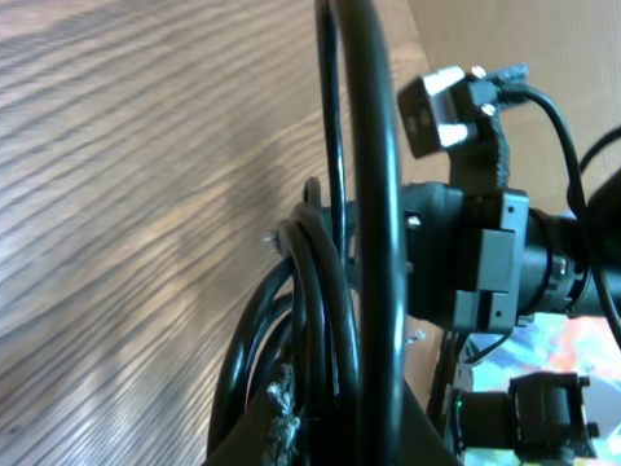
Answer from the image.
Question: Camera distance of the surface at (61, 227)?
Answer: Its depth is about 19.2 centimeters.

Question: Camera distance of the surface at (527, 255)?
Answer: Its depth is about 20.0 centimeters.

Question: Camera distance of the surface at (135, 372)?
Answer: Its depth is about 20.6 centimeters.

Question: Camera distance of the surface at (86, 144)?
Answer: Its depth is about 20.8 centimeters.

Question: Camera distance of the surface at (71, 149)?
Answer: Its depth is about 20.2 centimeters.

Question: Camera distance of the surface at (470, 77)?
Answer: Its depth is about 20.3 centimeters.

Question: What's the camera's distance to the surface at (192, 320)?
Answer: Maybe 23.8 centimeters.

